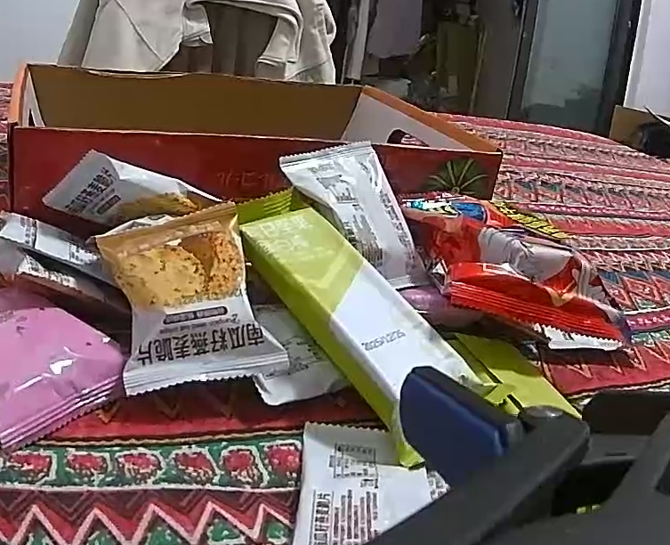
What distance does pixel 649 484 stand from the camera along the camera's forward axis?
78 millimetres

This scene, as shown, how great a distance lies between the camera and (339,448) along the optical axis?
0.828 feet

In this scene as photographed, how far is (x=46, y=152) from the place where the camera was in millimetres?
334

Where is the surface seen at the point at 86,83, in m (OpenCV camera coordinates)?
(-0.213, -0.164, 0.533)

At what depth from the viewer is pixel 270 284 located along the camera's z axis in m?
0.287

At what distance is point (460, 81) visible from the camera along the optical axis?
423.9 centimetres

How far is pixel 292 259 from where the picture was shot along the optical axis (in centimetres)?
29.0

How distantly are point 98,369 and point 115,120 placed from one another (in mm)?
375

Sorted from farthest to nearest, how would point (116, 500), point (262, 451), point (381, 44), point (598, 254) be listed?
point (381, 44), point (598, 254), point (262, 451), point (116, 500)

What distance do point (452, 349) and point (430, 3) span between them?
13.324 feet

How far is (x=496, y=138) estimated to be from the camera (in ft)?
2.943

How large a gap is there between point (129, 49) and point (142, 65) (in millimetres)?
43

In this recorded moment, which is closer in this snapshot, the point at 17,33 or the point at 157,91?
the point at 157,91

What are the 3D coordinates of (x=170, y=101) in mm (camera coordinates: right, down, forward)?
(-145, -153, 569)

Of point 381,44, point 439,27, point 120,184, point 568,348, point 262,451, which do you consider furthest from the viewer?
point 439,27

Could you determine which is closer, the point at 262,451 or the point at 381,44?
the point at 262,451

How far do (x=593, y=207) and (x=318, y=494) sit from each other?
0.530 m

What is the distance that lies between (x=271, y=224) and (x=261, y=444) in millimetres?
106

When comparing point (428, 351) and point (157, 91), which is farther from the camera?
point (157, 91)

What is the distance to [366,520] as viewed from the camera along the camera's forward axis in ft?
0.678

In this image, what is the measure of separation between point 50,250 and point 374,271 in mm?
147

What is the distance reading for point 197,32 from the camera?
1.298m

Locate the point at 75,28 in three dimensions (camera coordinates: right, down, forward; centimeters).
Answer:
(-52.8, -50.8, 124.0)
